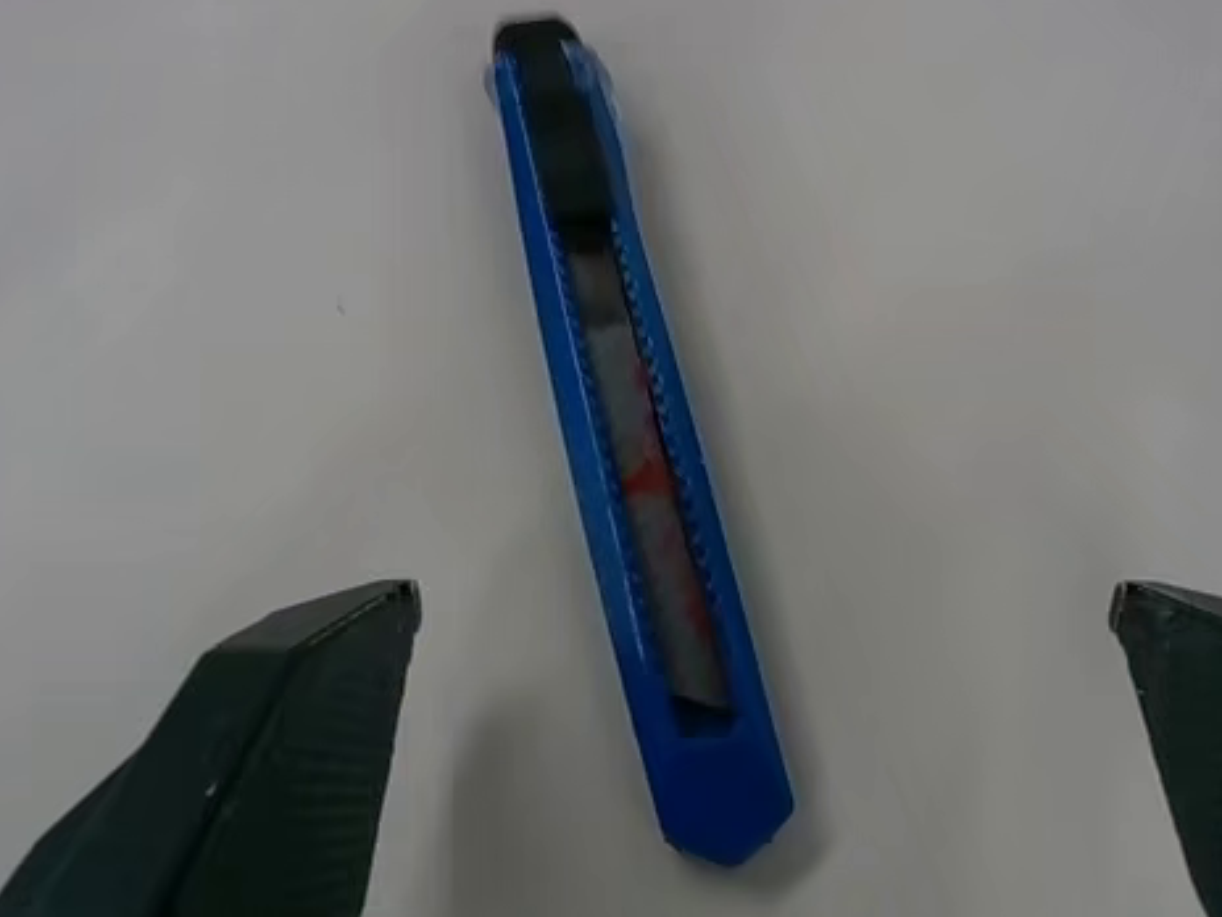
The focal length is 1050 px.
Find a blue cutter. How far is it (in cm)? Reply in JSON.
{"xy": [696, 699], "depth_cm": 11.1}
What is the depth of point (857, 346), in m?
0.142
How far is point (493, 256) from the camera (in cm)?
14.4
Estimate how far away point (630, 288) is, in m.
0.133
